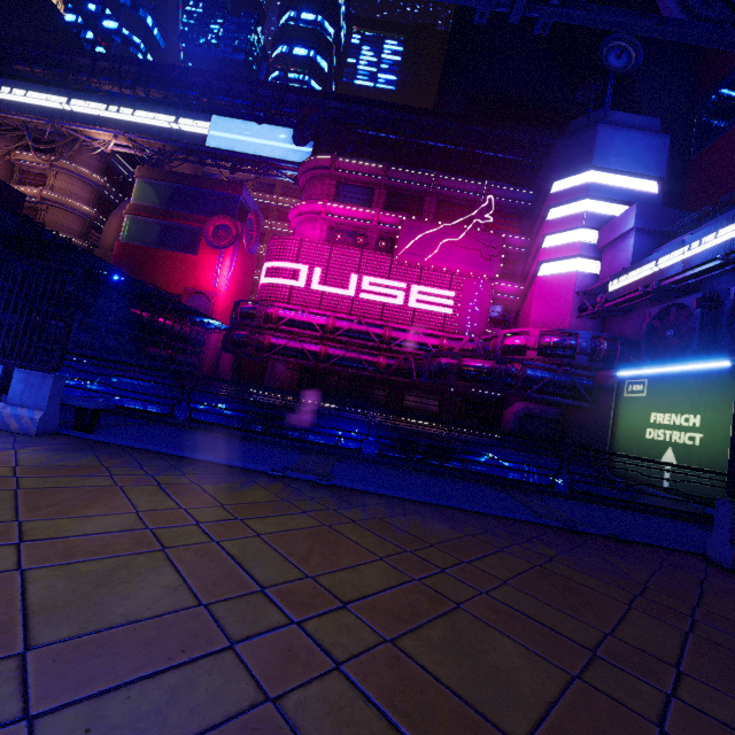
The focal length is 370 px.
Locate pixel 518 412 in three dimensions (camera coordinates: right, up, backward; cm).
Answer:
(1086, -326, -2642)

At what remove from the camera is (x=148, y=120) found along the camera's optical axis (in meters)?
42.9

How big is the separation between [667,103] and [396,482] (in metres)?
48.1

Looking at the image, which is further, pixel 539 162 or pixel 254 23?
pixel 254 23

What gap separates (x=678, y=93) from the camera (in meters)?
35.3

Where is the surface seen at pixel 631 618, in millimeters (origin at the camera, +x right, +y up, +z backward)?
(2425, -2308, -3381)

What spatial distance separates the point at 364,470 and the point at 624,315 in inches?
1044

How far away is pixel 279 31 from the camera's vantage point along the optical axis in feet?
261

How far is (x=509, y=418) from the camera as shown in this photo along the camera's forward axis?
26578mm

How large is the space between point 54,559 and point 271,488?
9.45 ft

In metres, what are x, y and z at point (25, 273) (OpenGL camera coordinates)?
(-18.71, 5.13, -20.12)

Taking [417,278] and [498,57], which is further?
[498,57]

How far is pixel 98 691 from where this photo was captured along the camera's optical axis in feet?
5.54

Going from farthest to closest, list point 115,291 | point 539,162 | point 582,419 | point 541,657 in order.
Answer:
point 539,162 > point 115,291 > point 582,419 > point 541,657

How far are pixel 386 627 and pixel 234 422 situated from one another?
71.7 ft

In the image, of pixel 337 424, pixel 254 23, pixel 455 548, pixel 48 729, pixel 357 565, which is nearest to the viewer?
pixel 48 729

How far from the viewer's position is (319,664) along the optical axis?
6.91 ft

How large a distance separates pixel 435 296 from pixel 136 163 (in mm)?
55356

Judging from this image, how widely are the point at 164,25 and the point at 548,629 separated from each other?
380ft

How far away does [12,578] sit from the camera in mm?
2359

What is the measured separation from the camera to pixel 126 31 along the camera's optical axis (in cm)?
7212

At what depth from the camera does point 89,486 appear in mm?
4156
